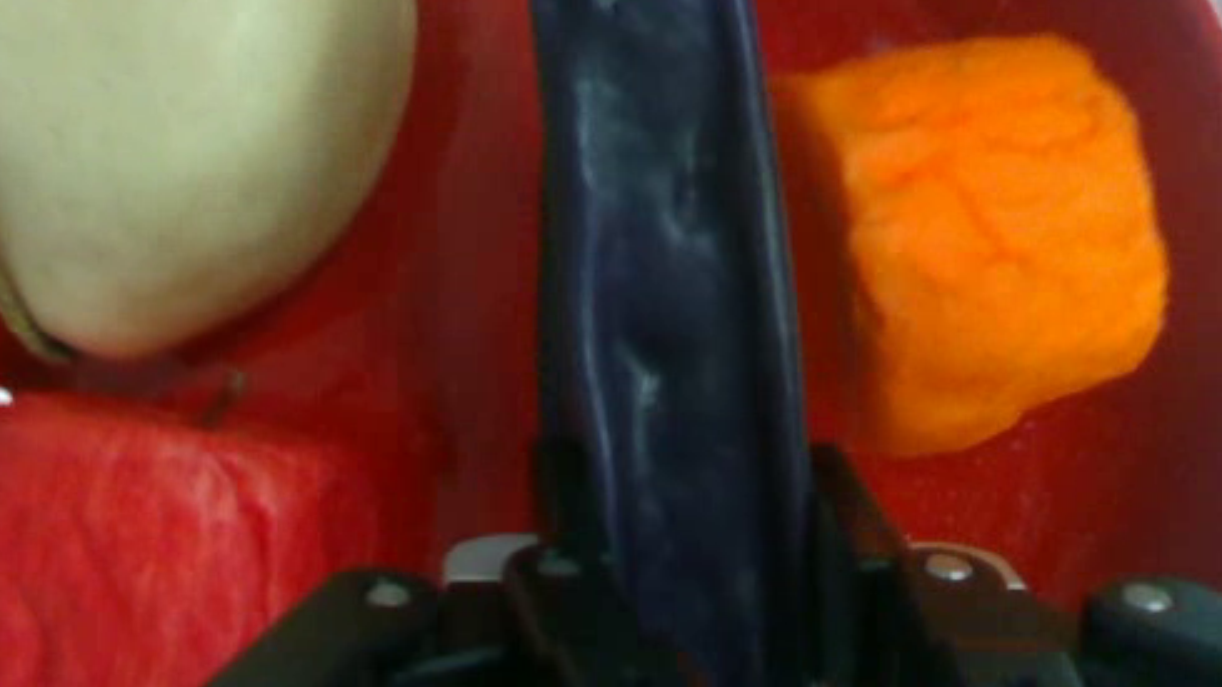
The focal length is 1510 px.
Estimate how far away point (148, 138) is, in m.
0.225
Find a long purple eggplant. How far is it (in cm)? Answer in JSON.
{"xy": [668, 296], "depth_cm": 16.9}
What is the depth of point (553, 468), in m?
0.165
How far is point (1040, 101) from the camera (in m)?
0.220
